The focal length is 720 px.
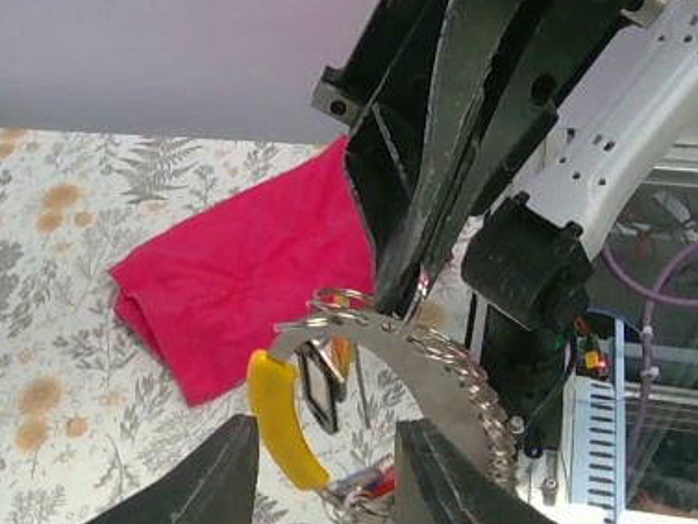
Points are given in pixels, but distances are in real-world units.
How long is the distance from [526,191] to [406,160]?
0.314 metres

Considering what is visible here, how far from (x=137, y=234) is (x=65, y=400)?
8.37 inches

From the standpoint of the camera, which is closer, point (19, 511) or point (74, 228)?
point (19, 511)

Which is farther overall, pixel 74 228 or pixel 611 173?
pixel 74 228

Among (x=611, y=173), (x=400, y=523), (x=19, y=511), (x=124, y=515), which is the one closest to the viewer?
(x=124, y=515)

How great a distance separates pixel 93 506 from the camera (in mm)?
554

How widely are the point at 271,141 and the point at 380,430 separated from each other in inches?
16.42

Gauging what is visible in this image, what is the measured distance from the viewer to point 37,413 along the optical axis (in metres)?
0.622

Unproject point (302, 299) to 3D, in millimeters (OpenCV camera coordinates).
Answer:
(-43, 35, 662)

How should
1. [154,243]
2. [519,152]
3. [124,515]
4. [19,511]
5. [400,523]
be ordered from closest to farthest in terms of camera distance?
[124,515] < [400,523] < [519,152] < [19,511] < [154,243]

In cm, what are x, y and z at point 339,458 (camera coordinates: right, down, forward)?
(-0.8, 15.8, 56.6)

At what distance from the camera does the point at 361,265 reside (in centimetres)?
68.6

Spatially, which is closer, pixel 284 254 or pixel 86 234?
pixel 284 254

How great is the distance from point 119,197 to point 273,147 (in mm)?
184

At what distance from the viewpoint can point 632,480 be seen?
0.533 metres

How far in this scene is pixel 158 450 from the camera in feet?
1.919

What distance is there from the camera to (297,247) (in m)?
0.717

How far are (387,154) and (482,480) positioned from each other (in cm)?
16.8

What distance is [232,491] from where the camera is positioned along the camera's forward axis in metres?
0.111

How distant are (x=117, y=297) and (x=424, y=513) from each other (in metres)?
0.655

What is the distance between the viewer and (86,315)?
0.698 m

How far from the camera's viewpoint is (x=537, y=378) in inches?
22.89

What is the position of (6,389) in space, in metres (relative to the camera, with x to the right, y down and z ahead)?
(-0.314, 0.117, 0.644)
